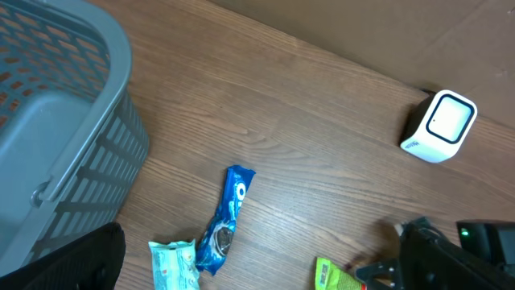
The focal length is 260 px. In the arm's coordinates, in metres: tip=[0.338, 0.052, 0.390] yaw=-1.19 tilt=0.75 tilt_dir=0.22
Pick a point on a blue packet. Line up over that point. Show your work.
Blue packet: at (215, 244)
Spot straight below the gripper: (225, 225)
Error right in the picture ≈ -0.015 m
Error up in the picture ≈ -0.030 m
Picture right, in the arm's axes = (cos(yaw), sin(yaw)) = (cos(-1.19), sin(-1.19)) = (0.372, -0.928)
Picture up, in the arm's axes = (-sin(yaw), cos(yaw)) = (0.928, 0.372)
Move = error right × picture right + error up × picture up = -0.015 × (0.372, -0.928) + (-0.030) × (0.928, 0.372) = (-0.033, 0.003) m
New position = tip + move = (0.338, 0.052) + (-0.033, 0.003) = (0.305, 0.055) m
Length of the move = √((-0.033)² + 0.003²) = 0.033 m
Lined up already (within 0.02 m)? 0.033 ≥ 0.02, so no
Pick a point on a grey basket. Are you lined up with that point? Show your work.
Grey basket: at (74, 138)
Spot straight below the gripper: (225, 225)
Error right in the picture ≈ -0.137 m
Error up in the picture ≈ 0.071 m
Picture right, in the arm's axes = (cos(yaw), sin(yaw)) = (cos(-1.19), sin(-1.19)) = (0.372, -0.928)
Picture up, in the arm's axes = (-sin(yaw), cos(yaw)) = (0.928, 0.372)
Move = error right × picture right + error up × picture up = -0.137 × (0.372, -0.928) + 0.071 × (0.928, 0.372) = (0.015, 0.154) m
New position = tip + move = (0.338, 0.052) + (0.015, 0.154) = (0.353, 0.206) m
Length of the move = √(0.015² + 0.154²) = 0.155 m
Lined up (within 0.02 m)? 0.155 ≥ 0.02, so no
